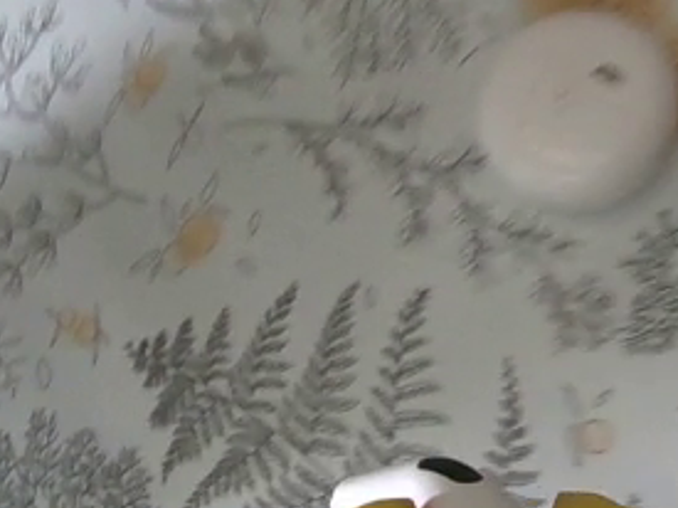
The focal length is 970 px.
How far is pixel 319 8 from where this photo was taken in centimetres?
28.4

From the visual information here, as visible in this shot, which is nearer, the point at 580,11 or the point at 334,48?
the point at 580,11

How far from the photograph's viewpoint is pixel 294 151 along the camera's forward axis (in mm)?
274

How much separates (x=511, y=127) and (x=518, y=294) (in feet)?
0.14

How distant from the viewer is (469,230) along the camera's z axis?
0.24 m

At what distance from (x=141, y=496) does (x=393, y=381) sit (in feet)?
0.25

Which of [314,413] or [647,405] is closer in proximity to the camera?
[647,405]

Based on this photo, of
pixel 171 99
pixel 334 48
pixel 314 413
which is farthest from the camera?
pixel 171 99

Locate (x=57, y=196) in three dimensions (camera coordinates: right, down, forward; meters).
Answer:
(-0.085, -0.018, 0.309)

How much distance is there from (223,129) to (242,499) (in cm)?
10.5

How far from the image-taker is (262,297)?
267 mm

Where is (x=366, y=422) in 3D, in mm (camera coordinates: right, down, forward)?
(7, 42, 244)

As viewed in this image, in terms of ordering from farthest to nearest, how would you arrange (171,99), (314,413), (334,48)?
(171,99)
(334,48)
(314,413)

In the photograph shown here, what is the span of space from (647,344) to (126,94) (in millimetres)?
178

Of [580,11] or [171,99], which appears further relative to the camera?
[171,99]

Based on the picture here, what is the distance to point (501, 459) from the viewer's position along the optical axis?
8.93 inches

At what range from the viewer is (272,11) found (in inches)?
11.46

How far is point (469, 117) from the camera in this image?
0.25 m

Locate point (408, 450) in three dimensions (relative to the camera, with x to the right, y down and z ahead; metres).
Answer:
(0.017, 0.048, 0.238)

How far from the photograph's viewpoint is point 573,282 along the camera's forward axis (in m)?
0.23

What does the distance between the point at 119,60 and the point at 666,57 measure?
175 millimetres

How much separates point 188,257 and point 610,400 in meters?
0.13

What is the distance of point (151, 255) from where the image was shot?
11.31 inches
